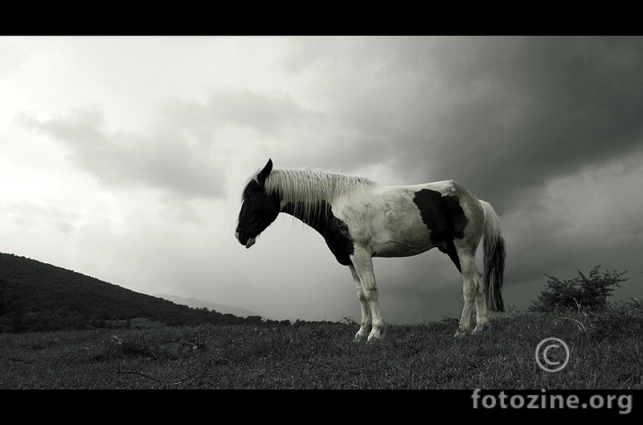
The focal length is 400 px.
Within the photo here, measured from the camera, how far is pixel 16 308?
2664cm

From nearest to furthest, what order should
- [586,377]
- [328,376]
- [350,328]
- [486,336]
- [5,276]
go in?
[586,377] → [328,376] → [486,336] → [350,328] → [5,276]

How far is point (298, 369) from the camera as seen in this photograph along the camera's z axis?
208 inches

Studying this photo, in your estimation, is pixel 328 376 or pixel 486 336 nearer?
pixel 328 376

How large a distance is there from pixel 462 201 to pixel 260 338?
499cm

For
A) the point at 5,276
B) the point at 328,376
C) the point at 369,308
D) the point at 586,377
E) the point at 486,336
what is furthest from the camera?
the point at 5,276

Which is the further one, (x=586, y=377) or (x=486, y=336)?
(x=486, y=336)

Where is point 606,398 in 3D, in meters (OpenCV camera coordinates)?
(2.03, 1.33, 2.86)

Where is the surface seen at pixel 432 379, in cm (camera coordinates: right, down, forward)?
(111, 167, 401)

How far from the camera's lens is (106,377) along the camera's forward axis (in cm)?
615

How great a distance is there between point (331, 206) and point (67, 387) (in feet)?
16.7

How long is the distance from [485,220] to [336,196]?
134 inches

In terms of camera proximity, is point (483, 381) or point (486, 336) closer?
point (483, 381)

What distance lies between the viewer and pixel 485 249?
346 inches

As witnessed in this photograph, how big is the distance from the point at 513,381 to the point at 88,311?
36.8 m

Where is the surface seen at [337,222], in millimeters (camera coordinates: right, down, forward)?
(315, 192, 7676)

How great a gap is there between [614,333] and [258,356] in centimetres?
513

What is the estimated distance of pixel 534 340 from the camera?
18.0 ft

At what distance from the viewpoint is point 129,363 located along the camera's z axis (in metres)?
7.41

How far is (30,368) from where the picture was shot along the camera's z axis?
839 centimetres

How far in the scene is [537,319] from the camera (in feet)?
27.6

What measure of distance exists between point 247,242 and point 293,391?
5.46 m

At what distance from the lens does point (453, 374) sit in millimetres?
4113
